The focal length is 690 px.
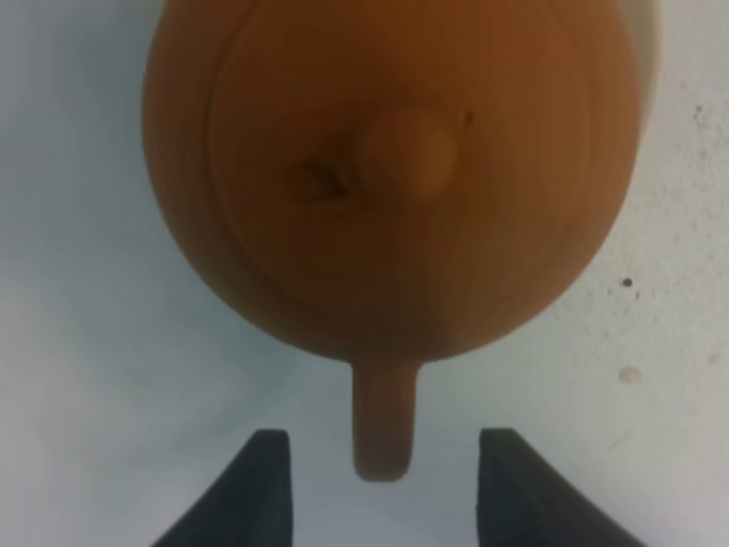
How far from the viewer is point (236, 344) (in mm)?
196

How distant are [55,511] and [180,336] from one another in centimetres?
7.7

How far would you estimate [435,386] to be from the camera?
20.1cm

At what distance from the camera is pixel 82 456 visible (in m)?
0.211

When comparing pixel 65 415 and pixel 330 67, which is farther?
pixel 65 415

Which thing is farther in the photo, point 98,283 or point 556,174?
point 98,283

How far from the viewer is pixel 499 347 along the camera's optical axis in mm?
196

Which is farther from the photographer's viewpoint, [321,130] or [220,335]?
[220,335]

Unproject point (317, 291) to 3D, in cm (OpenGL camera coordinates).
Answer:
(-0.8, -0.3, -11.4)

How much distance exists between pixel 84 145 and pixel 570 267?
12.2cm

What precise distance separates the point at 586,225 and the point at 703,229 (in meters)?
0.082

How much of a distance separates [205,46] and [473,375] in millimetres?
125

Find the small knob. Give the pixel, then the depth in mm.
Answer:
[410, 149], 101 mm

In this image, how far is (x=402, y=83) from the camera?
0.102 m

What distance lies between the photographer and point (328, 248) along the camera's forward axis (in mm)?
110

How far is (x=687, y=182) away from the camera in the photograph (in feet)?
0.582

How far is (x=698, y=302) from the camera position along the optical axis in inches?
7.48

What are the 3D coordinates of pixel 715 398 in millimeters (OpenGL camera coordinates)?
(102, -37, -202)
